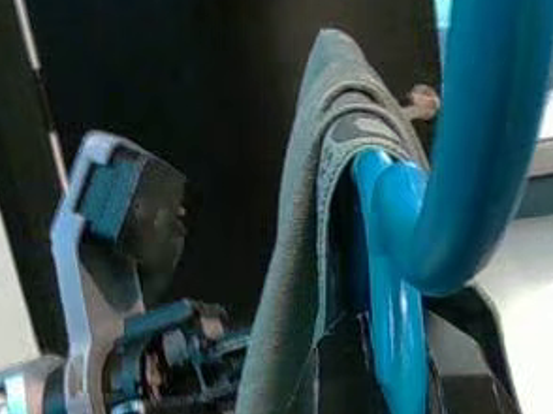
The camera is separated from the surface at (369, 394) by 7.5cm.
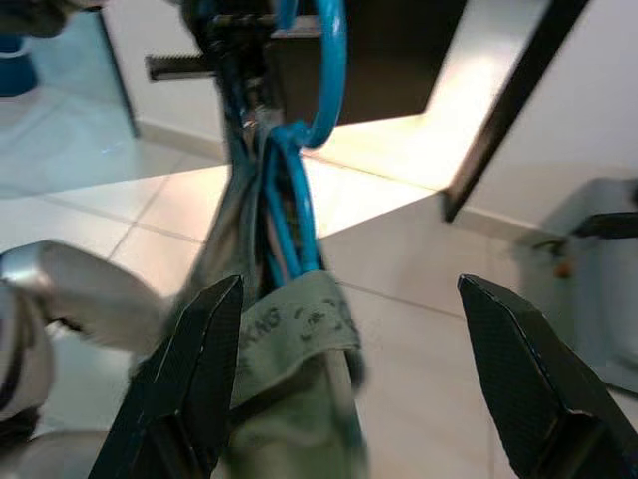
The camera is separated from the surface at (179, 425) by 6.8cm.
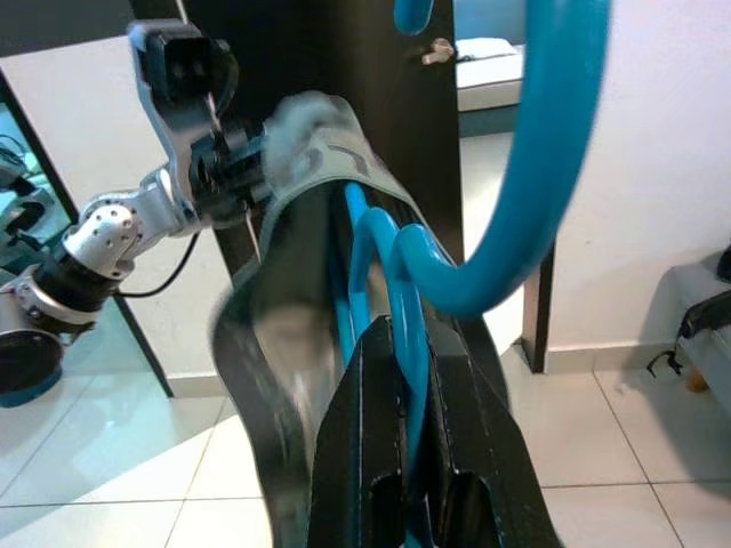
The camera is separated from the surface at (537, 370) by 120.7cm.
